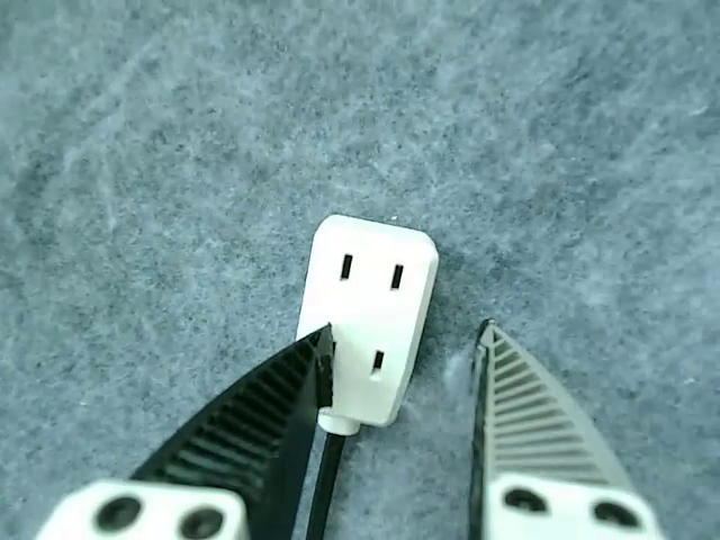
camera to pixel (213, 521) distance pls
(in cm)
7.2 centimeters.
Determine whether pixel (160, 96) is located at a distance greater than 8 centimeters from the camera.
Yes.
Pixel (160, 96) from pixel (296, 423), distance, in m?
0.089 meters.
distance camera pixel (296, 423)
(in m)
0.101 meters.
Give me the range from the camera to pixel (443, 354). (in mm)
140 millimeters.
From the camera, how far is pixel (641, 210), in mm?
131 millimeters.
